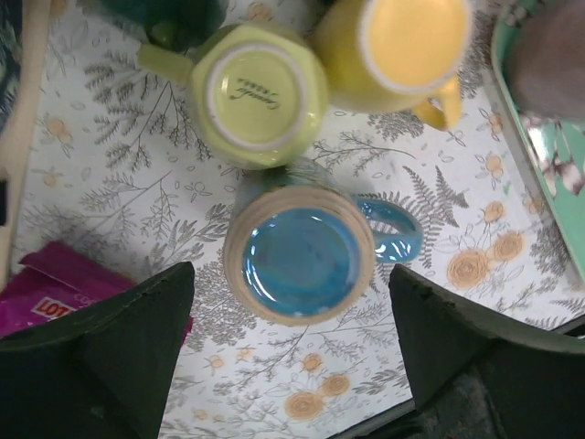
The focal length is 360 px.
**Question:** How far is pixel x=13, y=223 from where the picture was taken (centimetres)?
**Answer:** Approx. 28.4 cm

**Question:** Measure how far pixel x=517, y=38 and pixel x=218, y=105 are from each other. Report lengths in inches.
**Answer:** Approx. 9.1 in

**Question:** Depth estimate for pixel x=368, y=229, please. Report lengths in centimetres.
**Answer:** Approx. 19.1 cm

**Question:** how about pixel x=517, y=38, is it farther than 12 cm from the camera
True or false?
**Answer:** True

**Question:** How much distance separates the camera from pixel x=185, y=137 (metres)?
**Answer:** Approx. 0.274 m

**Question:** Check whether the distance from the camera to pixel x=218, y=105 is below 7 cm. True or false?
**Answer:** False

